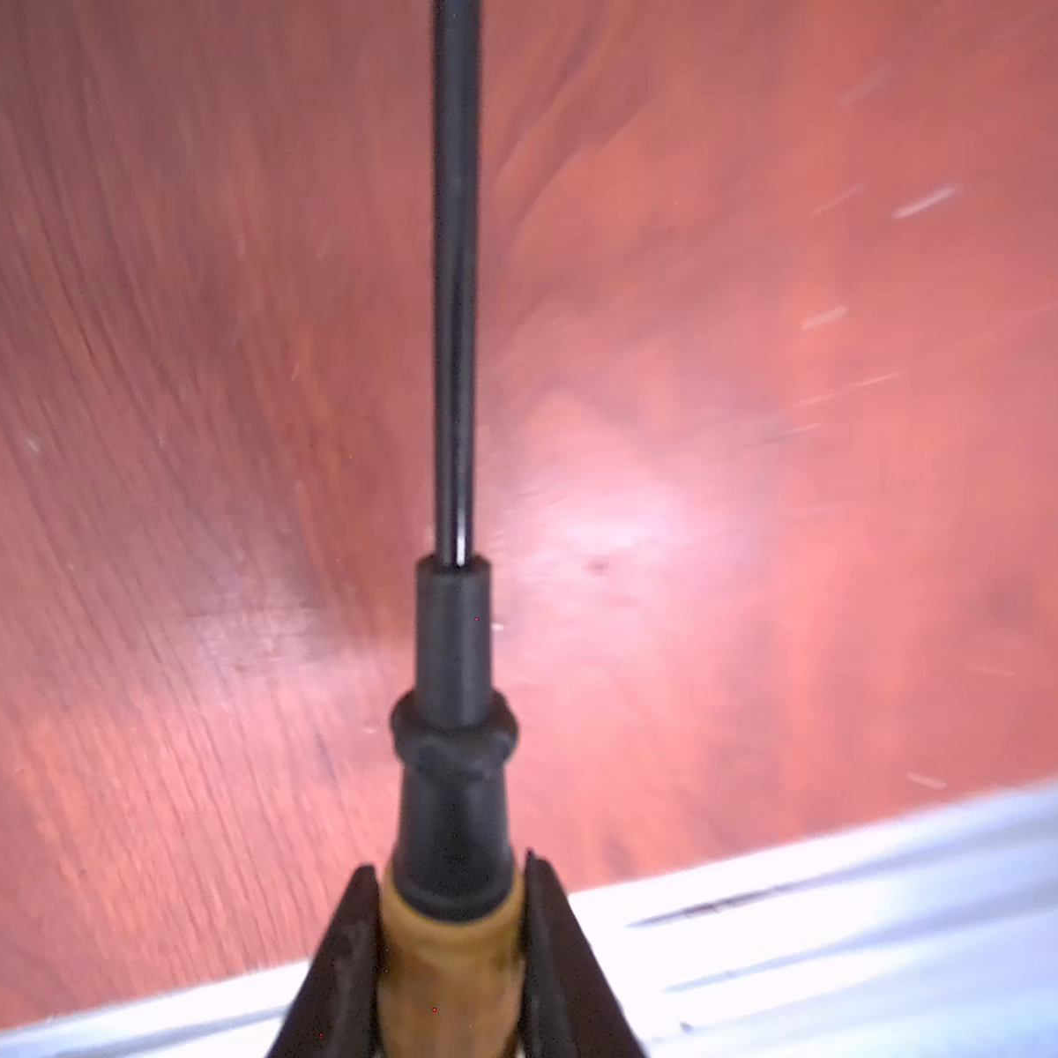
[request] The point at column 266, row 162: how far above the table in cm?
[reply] Approx. 0.0 cm
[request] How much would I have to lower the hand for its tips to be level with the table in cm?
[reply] Approx. 6.0 cm
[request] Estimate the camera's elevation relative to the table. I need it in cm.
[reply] Approx. 13.2 cm
